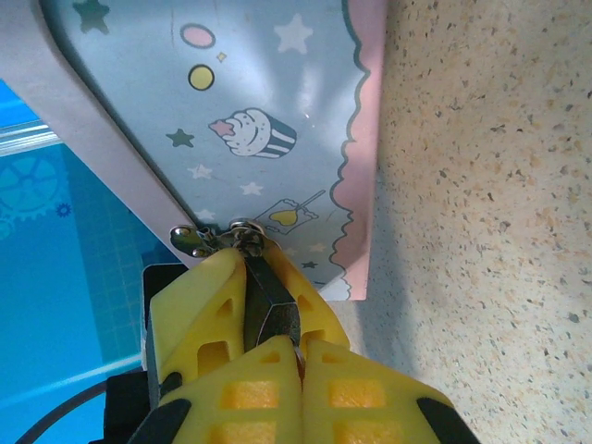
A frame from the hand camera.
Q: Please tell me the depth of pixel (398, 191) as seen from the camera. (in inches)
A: 8
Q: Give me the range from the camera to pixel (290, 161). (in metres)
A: 0.11
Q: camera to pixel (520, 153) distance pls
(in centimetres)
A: 12
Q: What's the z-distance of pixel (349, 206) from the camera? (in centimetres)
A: 13
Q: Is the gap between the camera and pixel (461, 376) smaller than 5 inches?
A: No
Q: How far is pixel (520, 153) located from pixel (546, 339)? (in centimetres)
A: 7
